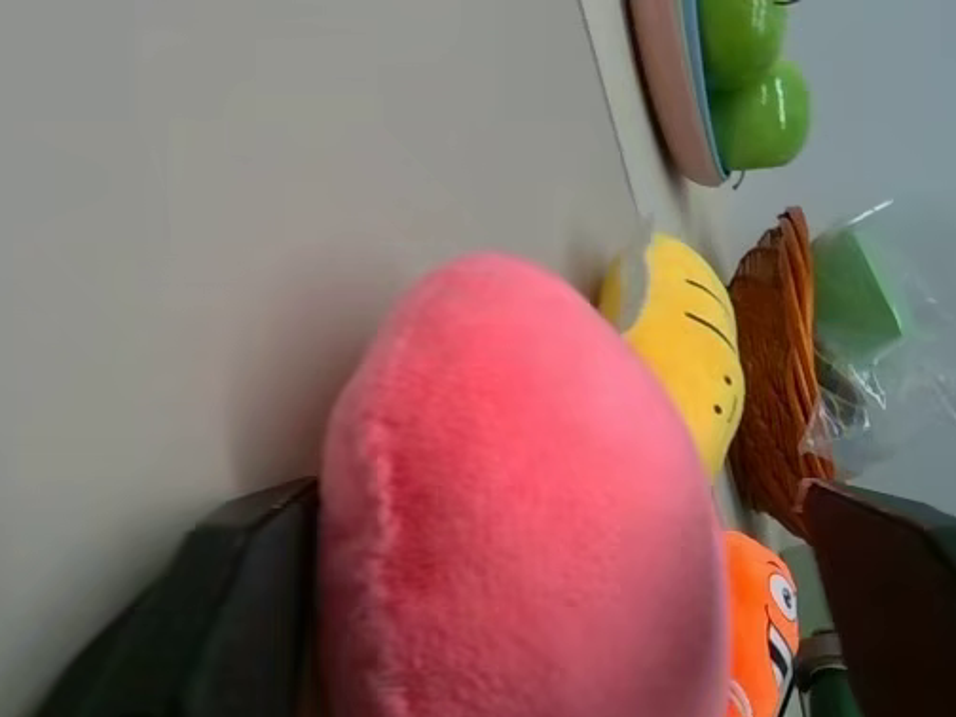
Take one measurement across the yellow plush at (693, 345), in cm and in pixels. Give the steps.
True size ≈ 6.4 cm
Opposite edges: (632, 252), (739, 415)
Apparent size = √((739 − 632)² + (415 − 252)²) = 195 px
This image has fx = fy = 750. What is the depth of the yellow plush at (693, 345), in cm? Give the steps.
Distance from the camera = focal length × true size ÷ apparent size = 750 × 6.4 ÷ 195 = 24.6 cm
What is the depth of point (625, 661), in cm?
8.6
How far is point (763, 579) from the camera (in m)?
0.293
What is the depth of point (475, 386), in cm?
8.6
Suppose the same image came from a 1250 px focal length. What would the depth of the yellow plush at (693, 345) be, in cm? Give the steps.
Distance from the camera = focal length × true size ÷ apparent size = 1250 × 6.4 ÷ 195 = 41.0 cm
